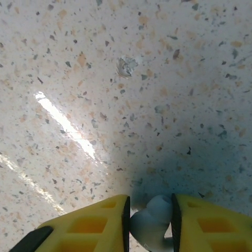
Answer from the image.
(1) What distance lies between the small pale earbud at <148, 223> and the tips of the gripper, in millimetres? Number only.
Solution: 11
